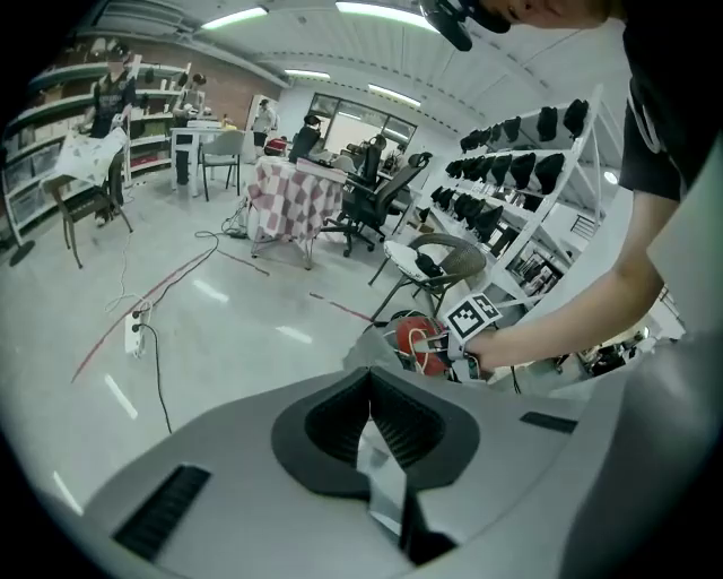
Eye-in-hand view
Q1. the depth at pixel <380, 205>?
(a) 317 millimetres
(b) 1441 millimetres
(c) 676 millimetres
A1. b

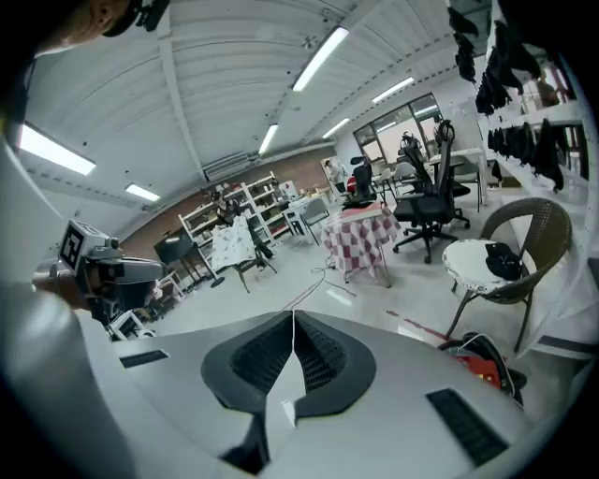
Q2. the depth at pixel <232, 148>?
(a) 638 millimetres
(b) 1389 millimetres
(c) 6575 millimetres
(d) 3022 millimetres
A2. d

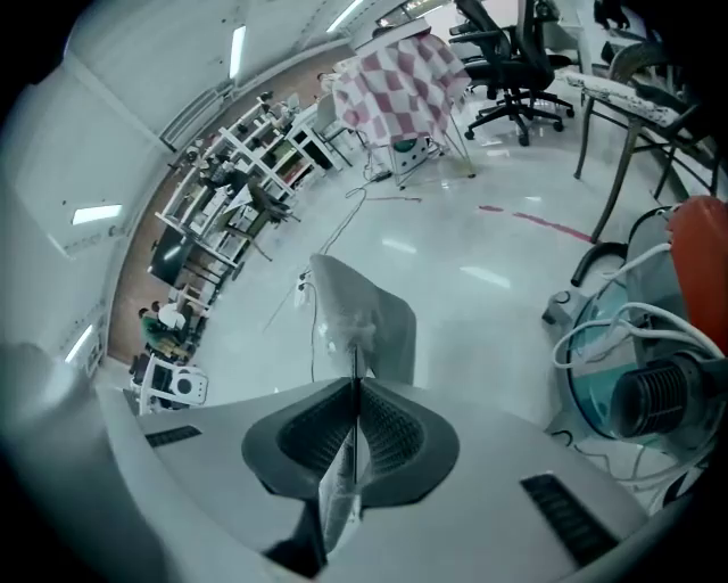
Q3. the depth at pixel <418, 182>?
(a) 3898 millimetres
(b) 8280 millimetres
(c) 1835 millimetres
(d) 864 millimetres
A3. d

